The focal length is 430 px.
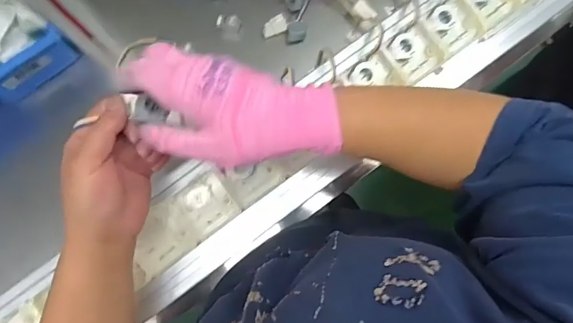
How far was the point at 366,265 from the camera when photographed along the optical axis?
0.274m

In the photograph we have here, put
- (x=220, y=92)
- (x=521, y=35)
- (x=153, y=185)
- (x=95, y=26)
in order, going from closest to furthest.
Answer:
(x=220, y=92) < (x=153, y=185) < (x=521, y=35) < (x=95, y=26)

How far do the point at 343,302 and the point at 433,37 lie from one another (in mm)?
291

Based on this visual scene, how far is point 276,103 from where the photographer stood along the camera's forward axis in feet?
0.967

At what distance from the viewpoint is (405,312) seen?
0.782ft

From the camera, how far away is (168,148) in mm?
300

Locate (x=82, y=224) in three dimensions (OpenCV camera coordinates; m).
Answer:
(-0.140, 0.043, 0.293)

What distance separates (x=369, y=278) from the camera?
266 millimetres

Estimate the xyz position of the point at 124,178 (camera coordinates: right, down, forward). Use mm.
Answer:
(-125, 13, 331)

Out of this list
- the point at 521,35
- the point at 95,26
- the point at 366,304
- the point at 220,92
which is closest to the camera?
the point at 366,304

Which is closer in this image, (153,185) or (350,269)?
(350,269)

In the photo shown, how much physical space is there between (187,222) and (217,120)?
0.166 metres

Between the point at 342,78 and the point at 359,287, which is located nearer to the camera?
the point at 359,287

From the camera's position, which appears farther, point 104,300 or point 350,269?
point 104,300

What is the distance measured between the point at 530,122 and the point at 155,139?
0.261m

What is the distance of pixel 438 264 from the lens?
0.266 metres

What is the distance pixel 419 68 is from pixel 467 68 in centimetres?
5.1

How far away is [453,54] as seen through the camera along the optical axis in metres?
0.434

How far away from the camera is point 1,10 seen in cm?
45.4

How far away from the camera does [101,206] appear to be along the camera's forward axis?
0.294m

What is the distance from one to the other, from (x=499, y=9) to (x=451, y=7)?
0.055 meters

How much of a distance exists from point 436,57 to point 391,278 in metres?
0.264

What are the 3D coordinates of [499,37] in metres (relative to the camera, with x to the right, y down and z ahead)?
(0.221, -0.128, 0.444)
